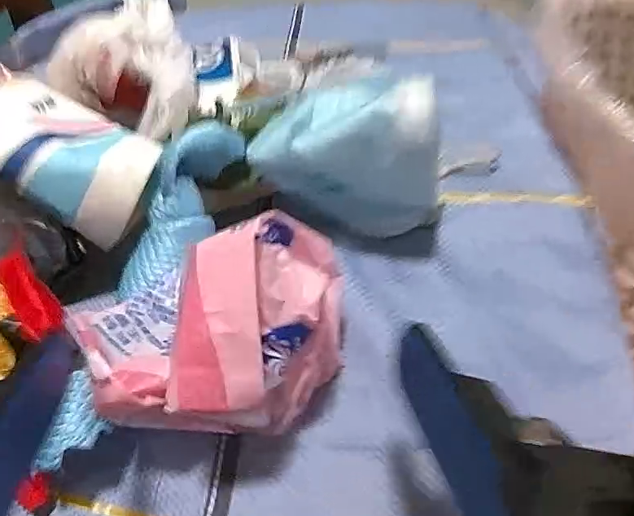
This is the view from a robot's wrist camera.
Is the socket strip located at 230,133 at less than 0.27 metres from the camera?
I don't see a socket strip.

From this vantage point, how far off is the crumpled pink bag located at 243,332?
0.127 metres.

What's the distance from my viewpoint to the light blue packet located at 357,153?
0.181 metres.

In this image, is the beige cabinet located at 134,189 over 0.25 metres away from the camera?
I don't see a beige cabinet.

